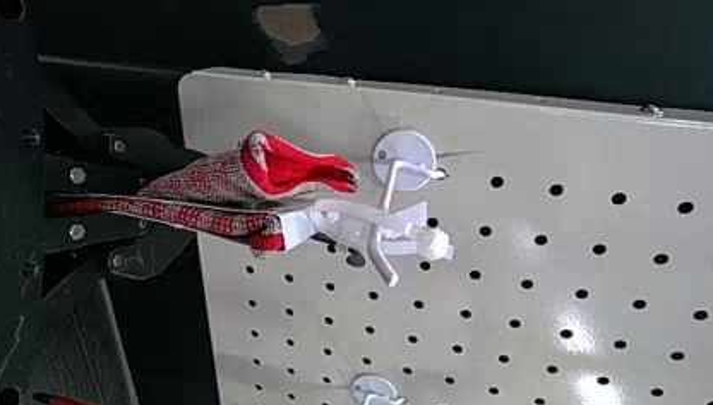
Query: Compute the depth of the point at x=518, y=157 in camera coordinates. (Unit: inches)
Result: 7.3 inches
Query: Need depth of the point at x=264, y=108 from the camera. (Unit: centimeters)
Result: 20.7 centimeters
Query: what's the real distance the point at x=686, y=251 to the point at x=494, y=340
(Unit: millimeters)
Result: 110 millimeters
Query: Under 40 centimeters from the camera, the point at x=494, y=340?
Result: yes
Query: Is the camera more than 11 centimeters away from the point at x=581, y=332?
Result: yes
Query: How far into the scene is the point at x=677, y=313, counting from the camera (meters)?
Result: 0.196 meters
